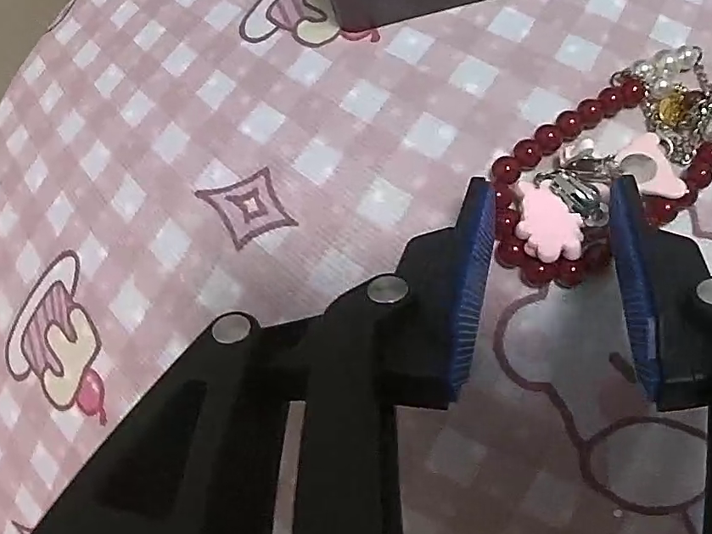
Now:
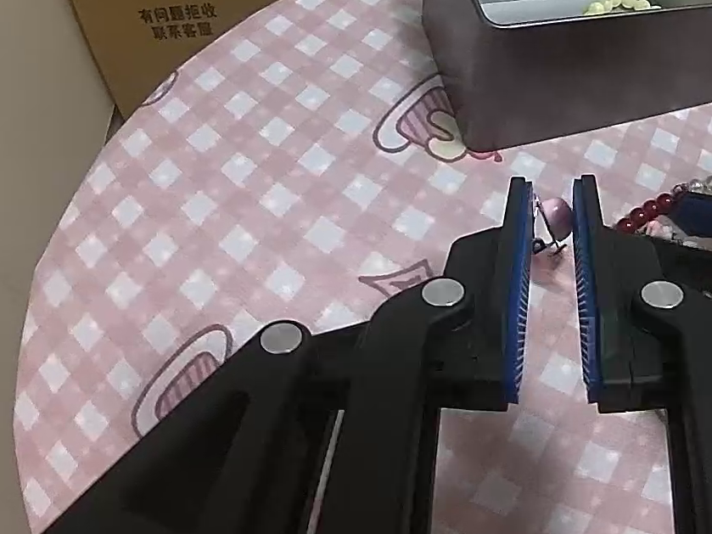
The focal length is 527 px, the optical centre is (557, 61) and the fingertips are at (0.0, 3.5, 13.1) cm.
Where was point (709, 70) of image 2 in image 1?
out of view
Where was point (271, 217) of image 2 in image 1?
[126, 128]
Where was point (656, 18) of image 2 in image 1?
out of view
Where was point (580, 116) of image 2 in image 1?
out of view
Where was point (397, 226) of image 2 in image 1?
[244, 127]
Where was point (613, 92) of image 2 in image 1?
out of view
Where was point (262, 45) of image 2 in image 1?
out of view
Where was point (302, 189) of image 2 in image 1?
[159, 94]
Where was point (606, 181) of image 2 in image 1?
[511, 57]
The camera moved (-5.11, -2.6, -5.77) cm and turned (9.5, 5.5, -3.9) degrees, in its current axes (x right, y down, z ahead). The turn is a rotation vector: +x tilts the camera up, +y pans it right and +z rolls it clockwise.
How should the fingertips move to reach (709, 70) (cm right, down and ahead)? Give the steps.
Same point in image 1: out of view, so can't triangulate
Estimated depth ≈ 24.3 cm
Right of the camera ≈ 7.2 cm
Down from the camera ≈ 0.4 cm
From the fingertips = (right, down, depth) - fingertips = (7.2, 0.4, 24.3) - (0.0, 3.5, 13.1) = (7.2, -3.1, 11.2) cm
If I closed now, would that point be between the fingertips? no
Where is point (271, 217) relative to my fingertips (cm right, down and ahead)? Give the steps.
Same point in image 1: (126, 128)
Lens distortion: too large to triangulate
Estimated depth ≈ 17.0 cm
Right of the camera ≈ -10.7 cm
Down from the camera ≈ 5.8 cm
From the fingertips = (right, down, depth) - fingertips = (-10.7, 5.8, 17.0) - (0.0, 3.5, 13.1) = (-10.7, 2.3, 3.9) cm
If I closed now, would that point be between the fingertips? no
